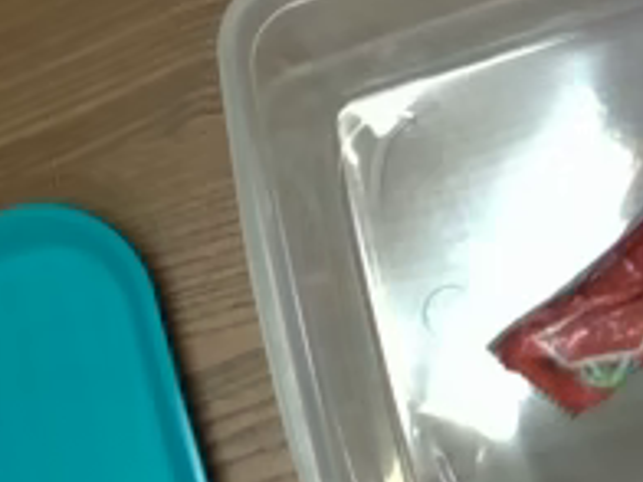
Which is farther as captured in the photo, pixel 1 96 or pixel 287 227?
pixel 1 96

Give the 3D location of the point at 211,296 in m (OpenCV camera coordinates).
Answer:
(-0.041, 0.020, 0.390)

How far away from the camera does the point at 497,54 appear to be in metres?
0.378

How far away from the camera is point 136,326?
1.282 feet

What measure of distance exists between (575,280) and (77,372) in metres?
0.179

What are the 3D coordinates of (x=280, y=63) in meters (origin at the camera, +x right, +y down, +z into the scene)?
(-0.013, -0.049, 0.306)

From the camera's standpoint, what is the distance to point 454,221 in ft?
1.231

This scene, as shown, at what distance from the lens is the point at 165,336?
37.9 cm

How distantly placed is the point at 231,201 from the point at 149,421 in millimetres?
86

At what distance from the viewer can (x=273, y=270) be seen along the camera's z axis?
27.9 cm

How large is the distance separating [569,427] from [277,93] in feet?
0.494

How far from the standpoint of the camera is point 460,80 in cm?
38.0

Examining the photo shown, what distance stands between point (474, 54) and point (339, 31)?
76mm

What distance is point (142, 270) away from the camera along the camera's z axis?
1.244 ft

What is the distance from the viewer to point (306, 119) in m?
0.380

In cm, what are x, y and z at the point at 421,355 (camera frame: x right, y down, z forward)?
(3.3, 4.0, 37.2)

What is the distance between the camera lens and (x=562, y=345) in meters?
0.345

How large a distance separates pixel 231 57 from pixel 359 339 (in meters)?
0.124
